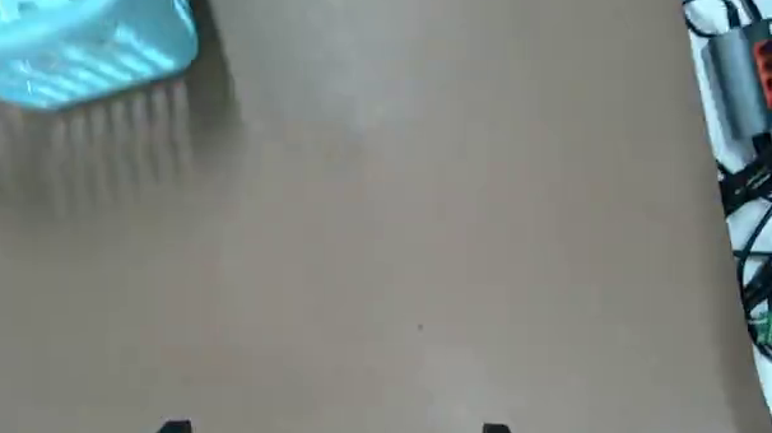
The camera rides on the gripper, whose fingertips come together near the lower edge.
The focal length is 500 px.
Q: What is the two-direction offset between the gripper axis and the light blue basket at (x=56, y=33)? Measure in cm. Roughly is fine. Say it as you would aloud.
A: Left sixteen centimetres and up sixteen centimetres.
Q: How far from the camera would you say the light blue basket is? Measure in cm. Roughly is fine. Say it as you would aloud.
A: Twenty-six centimetres.
